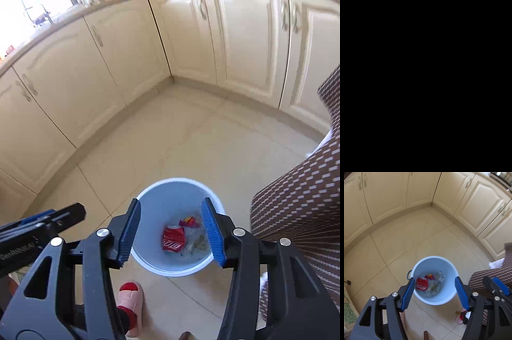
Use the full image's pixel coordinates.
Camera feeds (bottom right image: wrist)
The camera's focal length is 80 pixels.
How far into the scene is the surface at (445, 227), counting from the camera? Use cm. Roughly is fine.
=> It's 90 cm away.
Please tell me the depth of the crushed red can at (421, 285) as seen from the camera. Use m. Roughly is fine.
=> Somewhere near 0.54 m.
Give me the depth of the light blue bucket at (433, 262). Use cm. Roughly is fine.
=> Maybe 45 cm.
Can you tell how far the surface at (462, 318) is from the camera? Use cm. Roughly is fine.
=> Roughly 47 cm from the viewpoint.
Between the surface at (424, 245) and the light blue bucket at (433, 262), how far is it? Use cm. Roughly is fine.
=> Just about 32 cm.
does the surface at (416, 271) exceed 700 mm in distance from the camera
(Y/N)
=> N
